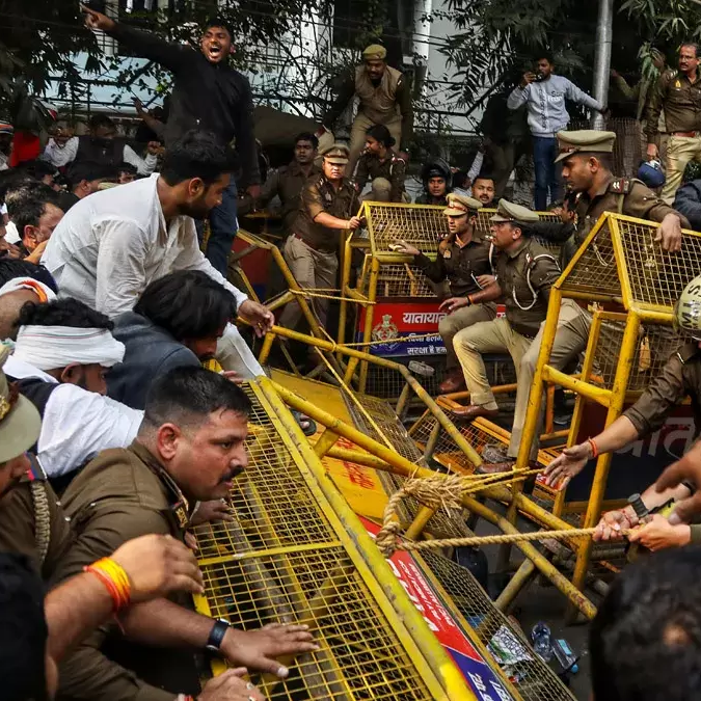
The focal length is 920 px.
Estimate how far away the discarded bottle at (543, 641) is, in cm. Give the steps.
Opposite edges: (539, 621), (544, 661)
Actual size ~ 20.6 cm
Apparent size = sqrt((544 - 539)**2 + (661 - 621)**2) = 40 px
Distance from the camera = focal length * actual size / apparent size = 920 * 20.6 / 40 = 473.8 cm
